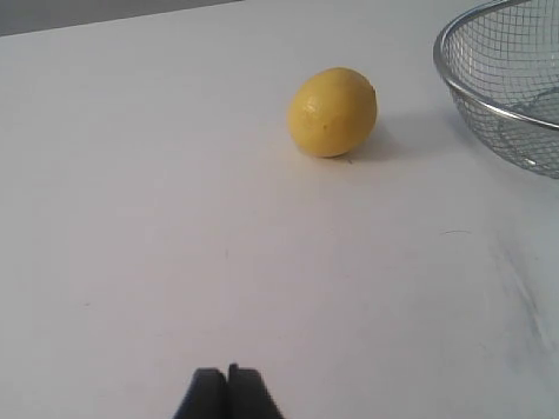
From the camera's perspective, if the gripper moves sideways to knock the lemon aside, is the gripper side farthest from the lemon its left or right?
left
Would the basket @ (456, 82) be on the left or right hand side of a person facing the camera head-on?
left
